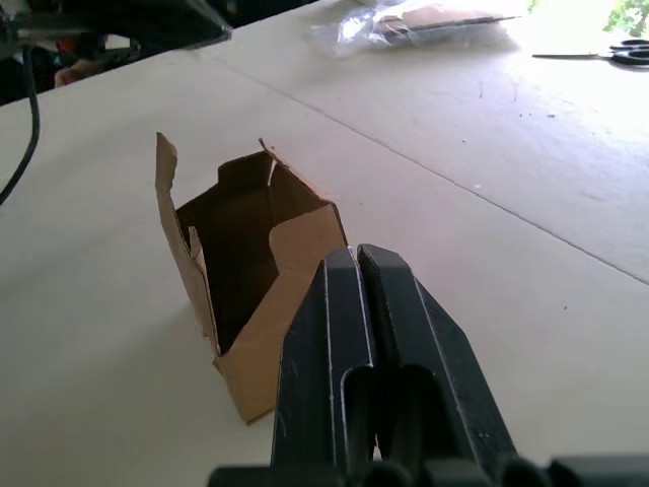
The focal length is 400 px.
Which is nearer to the camera, would you say: the surface at <521, 172> or the surface at <409, 83>?
Answer: The surface at <521, 172>.
How far is the surface at <409, 83> away from the surface at <521, 172>? [inches]
Answer: Around 8.0 in.
Answer this for the image: the surface at <632, 191> closer to the camera than the surface at <627, 48>? Return a boolean.
Answer: True
